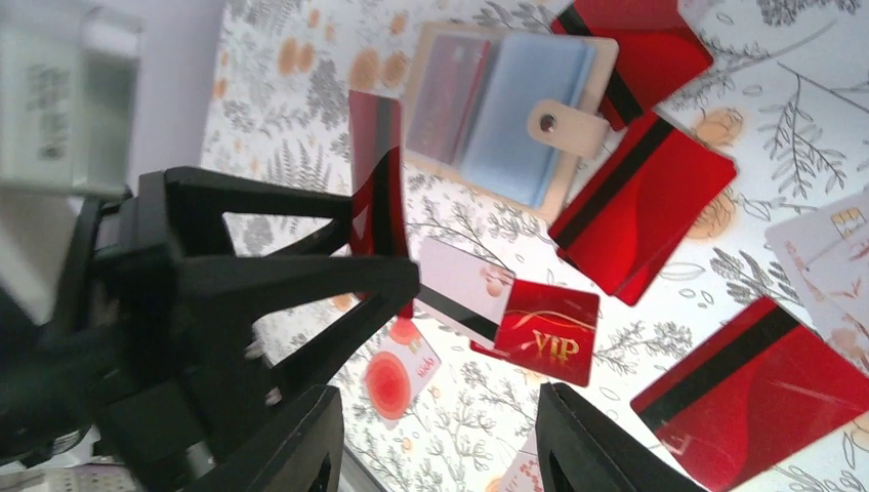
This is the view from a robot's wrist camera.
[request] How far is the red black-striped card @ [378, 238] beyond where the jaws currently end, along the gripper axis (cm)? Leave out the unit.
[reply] 7.9
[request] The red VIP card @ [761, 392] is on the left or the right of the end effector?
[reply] right
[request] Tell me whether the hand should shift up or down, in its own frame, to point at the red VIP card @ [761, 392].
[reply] down
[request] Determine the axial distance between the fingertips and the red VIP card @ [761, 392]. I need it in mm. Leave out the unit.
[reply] 80
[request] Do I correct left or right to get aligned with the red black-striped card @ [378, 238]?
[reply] left
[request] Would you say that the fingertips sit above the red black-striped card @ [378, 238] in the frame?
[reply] no
